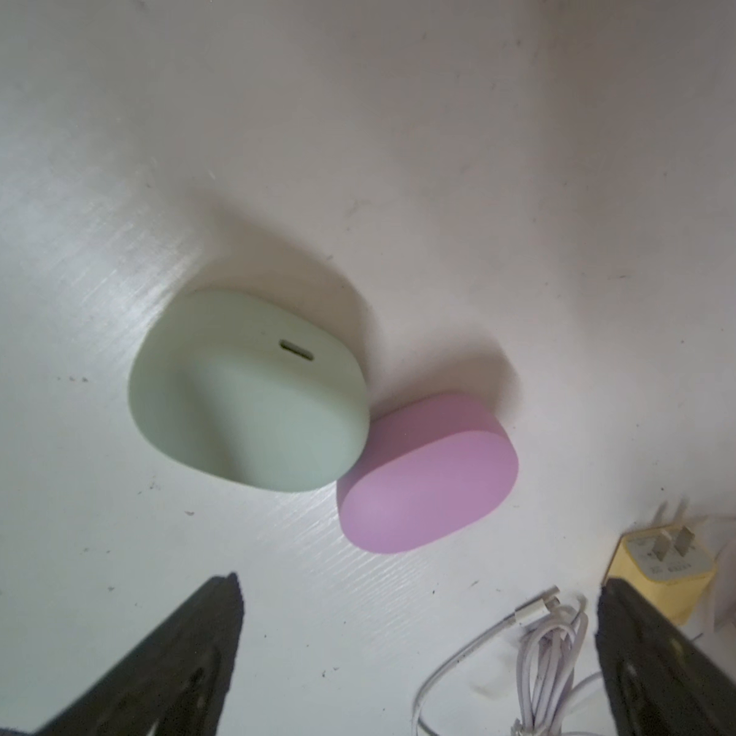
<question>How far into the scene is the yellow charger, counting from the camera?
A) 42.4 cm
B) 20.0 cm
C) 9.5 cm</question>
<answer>B</answer>
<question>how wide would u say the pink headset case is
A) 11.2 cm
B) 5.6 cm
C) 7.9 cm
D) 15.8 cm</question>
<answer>B</answer>
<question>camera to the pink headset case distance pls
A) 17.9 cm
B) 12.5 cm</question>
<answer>B</answer>
